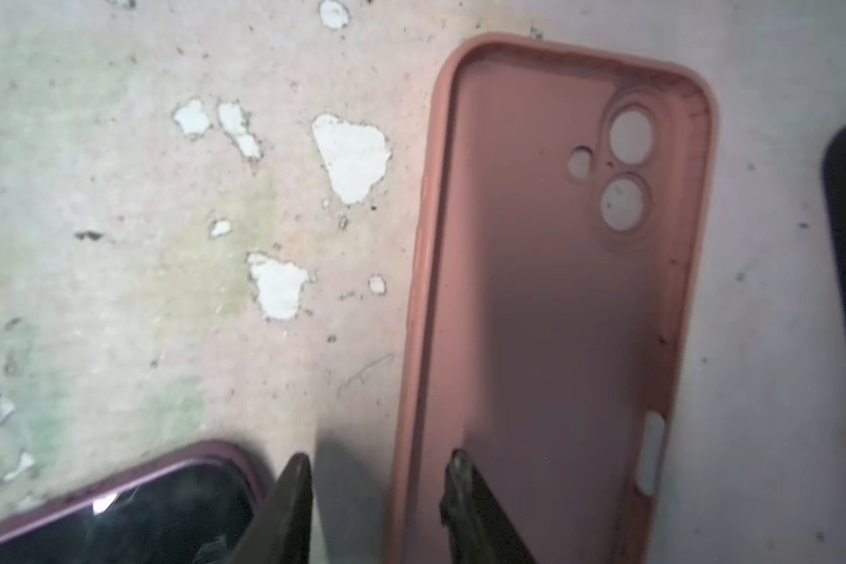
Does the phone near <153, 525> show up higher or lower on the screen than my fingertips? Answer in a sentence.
The phone near <153, 525> is lower in the photo.
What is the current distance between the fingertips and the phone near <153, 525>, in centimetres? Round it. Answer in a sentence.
The phone near <153, 525> lies roughly 5cm from the fingertips.
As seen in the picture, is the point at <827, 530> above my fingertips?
No.
